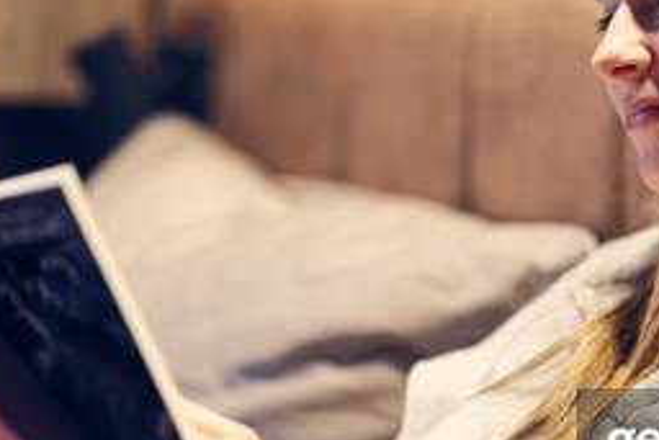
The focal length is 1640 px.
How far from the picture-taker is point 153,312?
5.67 feet

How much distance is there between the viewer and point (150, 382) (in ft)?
2.67

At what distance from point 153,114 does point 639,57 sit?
1.18 m

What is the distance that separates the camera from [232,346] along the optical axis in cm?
161

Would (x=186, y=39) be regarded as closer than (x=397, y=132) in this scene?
No

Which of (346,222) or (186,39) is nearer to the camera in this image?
(346,222)

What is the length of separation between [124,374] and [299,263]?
839 mm

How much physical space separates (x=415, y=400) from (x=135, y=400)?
0.58 meters

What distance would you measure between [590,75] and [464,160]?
228mm

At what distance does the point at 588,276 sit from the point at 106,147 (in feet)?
3.57

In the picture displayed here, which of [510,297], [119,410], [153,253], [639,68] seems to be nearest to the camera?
[119,410]

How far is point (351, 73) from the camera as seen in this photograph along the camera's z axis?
197 cm

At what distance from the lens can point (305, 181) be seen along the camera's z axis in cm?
202

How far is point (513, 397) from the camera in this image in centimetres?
127

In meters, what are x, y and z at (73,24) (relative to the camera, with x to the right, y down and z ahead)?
(-0.37, -0.28, 2.41)

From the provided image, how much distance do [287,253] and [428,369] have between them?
0.33 m

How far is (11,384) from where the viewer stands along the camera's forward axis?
85 centimetres

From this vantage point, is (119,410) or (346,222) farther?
(346,222)

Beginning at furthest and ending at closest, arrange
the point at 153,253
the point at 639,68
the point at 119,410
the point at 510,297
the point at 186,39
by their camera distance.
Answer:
1. the point at 186,39
2. the point at 153,253
3. the point at 510,297
4. the point at 639,68
5. the point at 119,410

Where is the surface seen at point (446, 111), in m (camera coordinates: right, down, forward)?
(0.13, -0.12, 1.80)

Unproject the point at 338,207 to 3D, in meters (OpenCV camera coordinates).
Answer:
(0.01, -0.01, 1.80)

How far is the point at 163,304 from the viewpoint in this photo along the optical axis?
1.73m

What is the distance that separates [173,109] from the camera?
227cm
